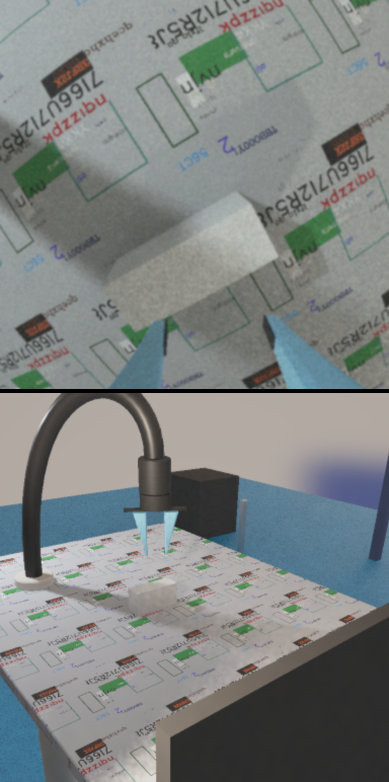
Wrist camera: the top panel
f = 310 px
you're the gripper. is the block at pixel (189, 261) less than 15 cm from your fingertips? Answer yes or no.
Yes
